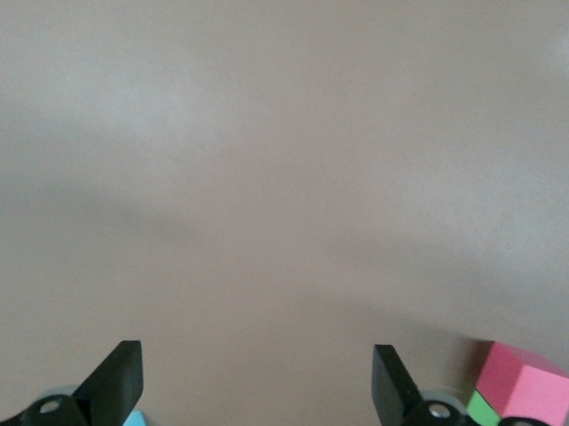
Operator: Give a pixel on the red block, and its distance along the optical axis in m. Don't guess: give "null" if it isn't shown.
Robot: (526, 384), 0.37 metres
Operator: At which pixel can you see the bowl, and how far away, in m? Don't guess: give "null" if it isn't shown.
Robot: null
